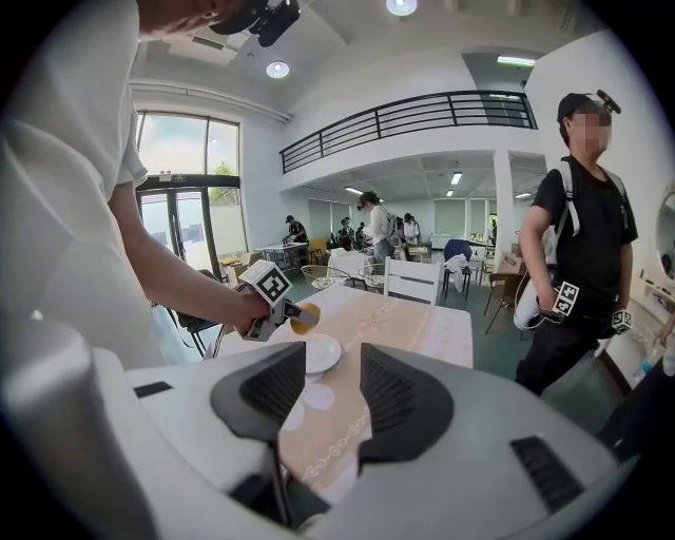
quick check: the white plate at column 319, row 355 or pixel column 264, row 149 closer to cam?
white plate at column 319, row 355
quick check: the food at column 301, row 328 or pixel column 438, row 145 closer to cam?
food at column 301, row 328
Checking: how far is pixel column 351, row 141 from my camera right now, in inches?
123.3
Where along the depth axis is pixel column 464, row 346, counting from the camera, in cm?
36.9
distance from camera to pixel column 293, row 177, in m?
4.211
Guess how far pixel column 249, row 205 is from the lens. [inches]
152.4
